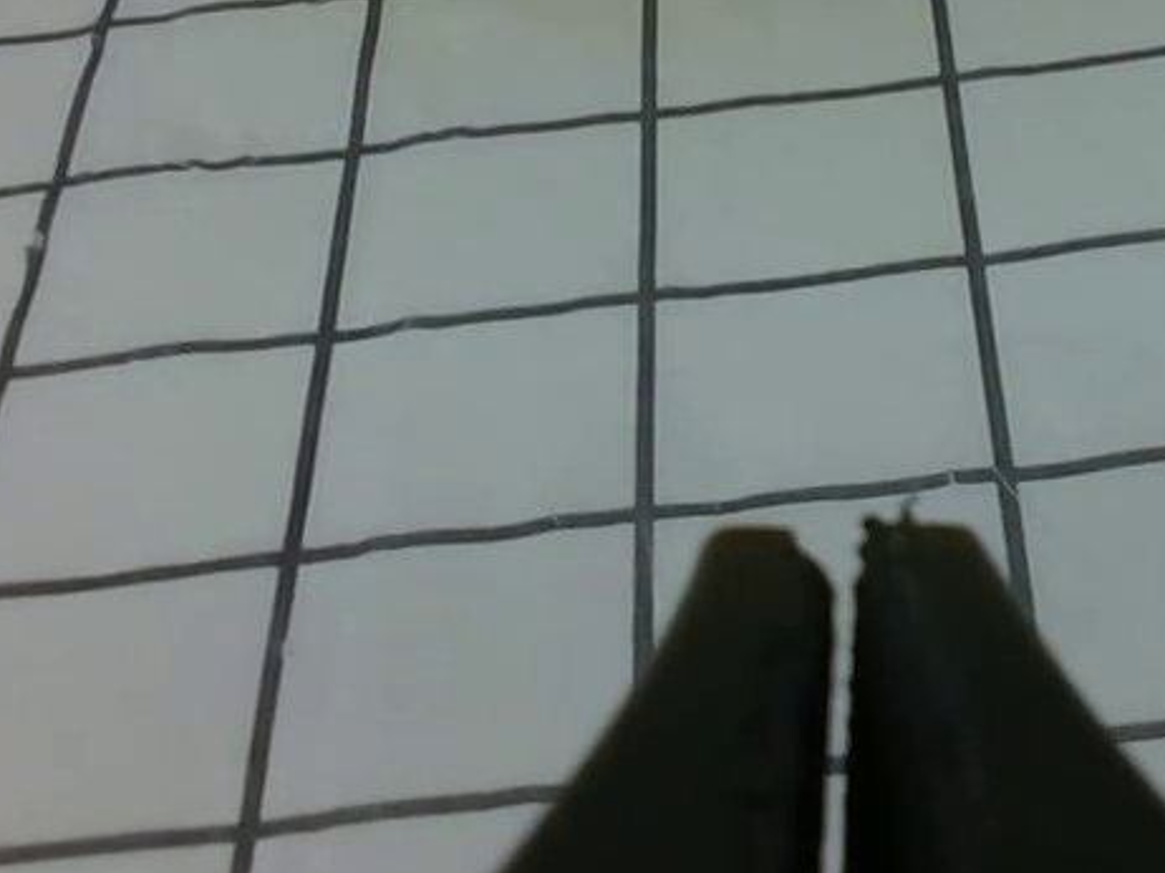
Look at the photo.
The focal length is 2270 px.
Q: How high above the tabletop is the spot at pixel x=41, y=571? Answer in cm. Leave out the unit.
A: 0.0
